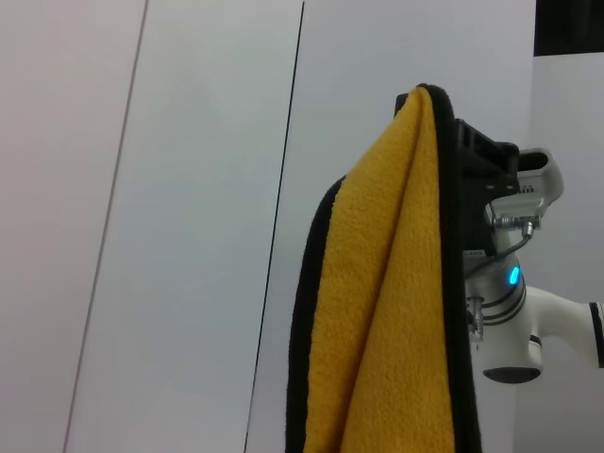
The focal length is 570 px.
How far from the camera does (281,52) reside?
3.008 ft

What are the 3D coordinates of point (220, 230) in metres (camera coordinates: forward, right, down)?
(0.759, -0.100, 0.002)

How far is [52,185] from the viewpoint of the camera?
511mm

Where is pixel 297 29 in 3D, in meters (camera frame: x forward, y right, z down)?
(0.965, 0.003, -0.334)

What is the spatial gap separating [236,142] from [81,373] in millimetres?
375

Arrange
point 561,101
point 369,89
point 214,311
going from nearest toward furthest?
point 214,311, point 369,89, point 561,101

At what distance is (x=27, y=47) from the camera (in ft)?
1.612

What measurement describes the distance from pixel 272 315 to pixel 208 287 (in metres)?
0.170

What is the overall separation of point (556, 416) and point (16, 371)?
1.012 meters

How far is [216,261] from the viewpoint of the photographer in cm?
75.3

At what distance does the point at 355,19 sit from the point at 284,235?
0.396m

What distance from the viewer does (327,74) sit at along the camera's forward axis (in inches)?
37.97

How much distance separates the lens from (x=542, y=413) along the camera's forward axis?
1134 millimetres

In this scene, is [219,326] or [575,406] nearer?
[219,326]

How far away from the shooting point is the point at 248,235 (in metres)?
0.827

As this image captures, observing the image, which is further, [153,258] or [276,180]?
[276,180]

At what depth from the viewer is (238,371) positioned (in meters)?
0.812

